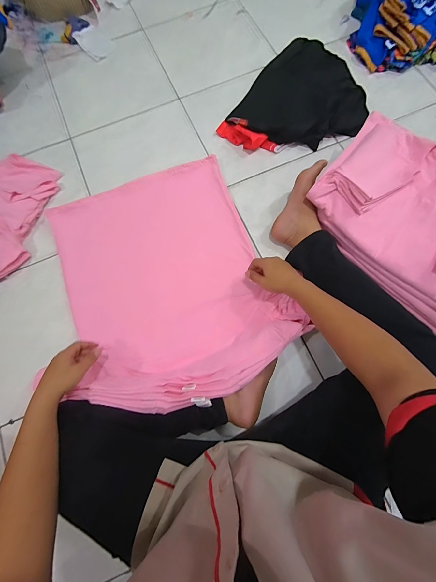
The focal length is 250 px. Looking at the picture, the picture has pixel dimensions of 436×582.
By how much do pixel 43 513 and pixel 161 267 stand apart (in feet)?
1.835

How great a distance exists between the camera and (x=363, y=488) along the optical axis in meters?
0.410

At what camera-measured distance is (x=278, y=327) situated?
0.587 meters

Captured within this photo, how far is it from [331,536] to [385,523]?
54 mm

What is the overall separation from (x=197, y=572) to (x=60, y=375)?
1.314 ft

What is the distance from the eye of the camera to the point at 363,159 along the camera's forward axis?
643mm

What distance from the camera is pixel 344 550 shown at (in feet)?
0.710

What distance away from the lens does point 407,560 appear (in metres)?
0.185

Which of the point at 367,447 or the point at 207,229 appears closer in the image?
the point at 367,447

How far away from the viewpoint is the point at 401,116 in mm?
872

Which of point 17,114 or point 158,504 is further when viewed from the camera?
point 17,114

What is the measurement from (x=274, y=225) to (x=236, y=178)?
218 millimetres

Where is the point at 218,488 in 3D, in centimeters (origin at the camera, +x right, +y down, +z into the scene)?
(0.1, 28.1, 36.3)

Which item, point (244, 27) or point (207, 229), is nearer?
point (207, 229)

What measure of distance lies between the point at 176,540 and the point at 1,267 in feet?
2.515

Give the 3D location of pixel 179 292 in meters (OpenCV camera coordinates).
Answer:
(-0.113, 0.005, 0.739)

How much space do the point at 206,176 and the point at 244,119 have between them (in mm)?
237

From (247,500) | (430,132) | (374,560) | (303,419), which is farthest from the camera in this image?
(430,132)

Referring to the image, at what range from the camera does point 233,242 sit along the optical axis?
2.437 ft

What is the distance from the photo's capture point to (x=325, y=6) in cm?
100.1

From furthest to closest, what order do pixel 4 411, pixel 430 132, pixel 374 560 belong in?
pixel 430 132
pixel 4 411
pixel 374 560

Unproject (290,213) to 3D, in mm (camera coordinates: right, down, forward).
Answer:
(197, -211, 693)

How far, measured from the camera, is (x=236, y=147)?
82.2 cm
